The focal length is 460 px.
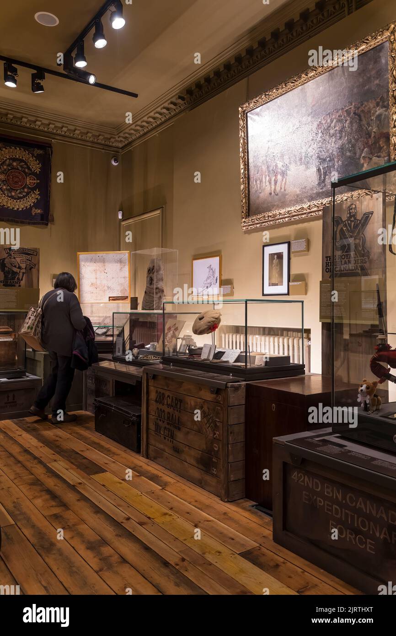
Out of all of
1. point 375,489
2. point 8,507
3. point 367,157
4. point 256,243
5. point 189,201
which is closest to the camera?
point 375,489

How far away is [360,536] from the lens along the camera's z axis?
1.99m

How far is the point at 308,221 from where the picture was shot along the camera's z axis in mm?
4469

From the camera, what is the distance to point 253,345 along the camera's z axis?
318 cm

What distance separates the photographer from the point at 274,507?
96.2 inches

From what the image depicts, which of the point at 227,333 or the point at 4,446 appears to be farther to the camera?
the point at 4,446

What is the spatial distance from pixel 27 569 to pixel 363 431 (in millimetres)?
1752

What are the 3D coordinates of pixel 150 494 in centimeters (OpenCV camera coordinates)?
(-32, 119, 312)

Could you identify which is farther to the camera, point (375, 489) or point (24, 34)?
point (24, 34)

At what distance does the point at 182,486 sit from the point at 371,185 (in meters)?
2.30

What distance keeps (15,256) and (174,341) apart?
3.90m

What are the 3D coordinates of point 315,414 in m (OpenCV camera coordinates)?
(0.67, 0.55, 2.63)

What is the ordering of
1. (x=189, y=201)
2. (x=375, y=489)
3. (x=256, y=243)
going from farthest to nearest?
1. (x=189, y=201)
2. (x=256, y=243)
3. (x=375, y=489)

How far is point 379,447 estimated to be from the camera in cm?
217

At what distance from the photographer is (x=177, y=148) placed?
21.3 ft

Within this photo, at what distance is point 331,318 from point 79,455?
8.49 feet

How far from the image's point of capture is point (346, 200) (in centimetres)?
230

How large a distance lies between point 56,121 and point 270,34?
154 inches

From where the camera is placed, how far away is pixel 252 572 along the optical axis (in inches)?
86.4

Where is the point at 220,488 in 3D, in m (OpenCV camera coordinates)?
(0.15, 1.12, 3.02)

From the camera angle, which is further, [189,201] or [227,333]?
[189,201]

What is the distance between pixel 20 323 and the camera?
5.32 metres

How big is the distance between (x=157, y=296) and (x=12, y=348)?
6.13 feet
